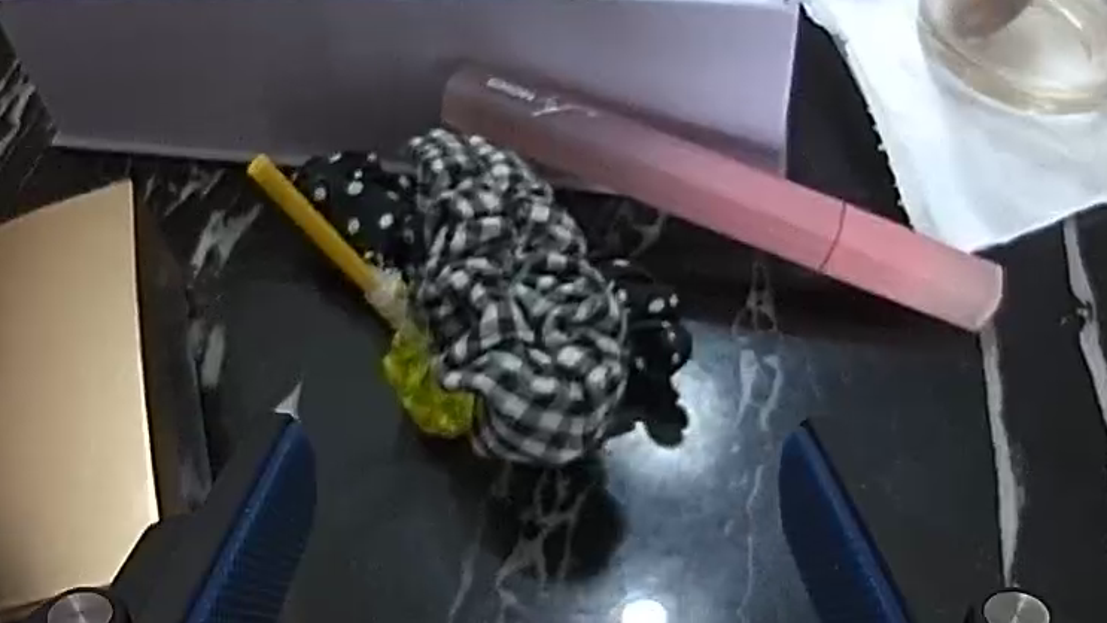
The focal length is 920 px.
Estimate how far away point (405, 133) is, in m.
0.228
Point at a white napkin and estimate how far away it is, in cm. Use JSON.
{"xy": [985, 173], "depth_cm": 21.7}
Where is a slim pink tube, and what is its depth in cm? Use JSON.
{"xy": [596, 146], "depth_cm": 19.6}
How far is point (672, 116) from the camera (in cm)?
20.7
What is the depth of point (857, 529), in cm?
9.3
